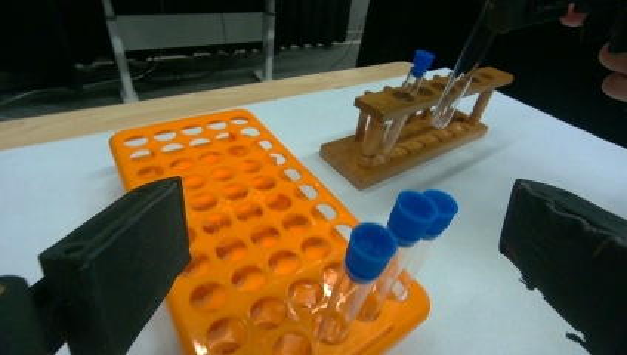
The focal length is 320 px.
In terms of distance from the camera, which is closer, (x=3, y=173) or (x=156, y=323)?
(x=156, y=323)

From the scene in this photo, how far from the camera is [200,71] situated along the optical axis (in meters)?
1.97

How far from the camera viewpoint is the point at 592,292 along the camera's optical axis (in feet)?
0.21

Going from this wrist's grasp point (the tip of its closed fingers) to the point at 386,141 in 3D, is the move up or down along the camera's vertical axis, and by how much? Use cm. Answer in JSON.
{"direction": "up", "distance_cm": 4.5}

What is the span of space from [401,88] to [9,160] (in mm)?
368

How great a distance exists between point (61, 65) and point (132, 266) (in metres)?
1.71

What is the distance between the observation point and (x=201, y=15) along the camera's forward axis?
156.3 centimetres

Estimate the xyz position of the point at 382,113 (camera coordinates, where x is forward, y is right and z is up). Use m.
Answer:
(0.269, 0.057, 0.054)

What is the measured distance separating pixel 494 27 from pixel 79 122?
435mm

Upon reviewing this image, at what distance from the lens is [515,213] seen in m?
0.08

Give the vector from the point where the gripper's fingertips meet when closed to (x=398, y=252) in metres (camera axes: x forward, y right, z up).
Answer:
(0.020, 0.026, -0.023)

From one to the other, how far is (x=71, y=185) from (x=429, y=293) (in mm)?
308

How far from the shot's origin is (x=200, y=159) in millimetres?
252

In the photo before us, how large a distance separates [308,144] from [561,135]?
0.39 m

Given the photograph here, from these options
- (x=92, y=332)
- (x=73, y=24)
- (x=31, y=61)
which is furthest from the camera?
(x=73, y=24)

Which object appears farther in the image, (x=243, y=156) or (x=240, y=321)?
(x=243, y=156)

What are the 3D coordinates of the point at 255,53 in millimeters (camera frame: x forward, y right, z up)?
(2315, -423, 897)

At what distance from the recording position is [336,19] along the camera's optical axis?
2.58m

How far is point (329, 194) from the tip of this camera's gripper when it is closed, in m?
0.12

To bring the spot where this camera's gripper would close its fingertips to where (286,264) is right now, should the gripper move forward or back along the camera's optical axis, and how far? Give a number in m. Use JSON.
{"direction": "forward", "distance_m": 0.074}

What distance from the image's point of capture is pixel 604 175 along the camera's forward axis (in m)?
0.40

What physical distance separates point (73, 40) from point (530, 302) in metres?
2.26

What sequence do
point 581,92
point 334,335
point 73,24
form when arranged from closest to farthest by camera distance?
point 334,335 → point 581,92 → point 73,24

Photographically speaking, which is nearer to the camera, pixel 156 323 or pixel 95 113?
pixel 156 323

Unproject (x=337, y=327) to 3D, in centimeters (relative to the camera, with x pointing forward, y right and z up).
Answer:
(14.9, 1.1, -6.9)

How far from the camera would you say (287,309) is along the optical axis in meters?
0.16

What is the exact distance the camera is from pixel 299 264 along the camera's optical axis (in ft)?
0.61
